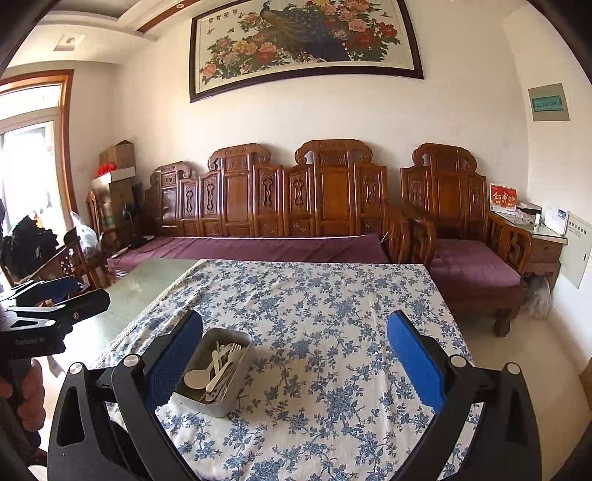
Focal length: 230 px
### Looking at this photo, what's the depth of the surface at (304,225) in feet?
5.1 feet

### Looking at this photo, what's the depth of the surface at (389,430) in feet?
0.9 feet

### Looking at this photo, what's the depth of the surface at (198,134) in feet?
5.2 feet

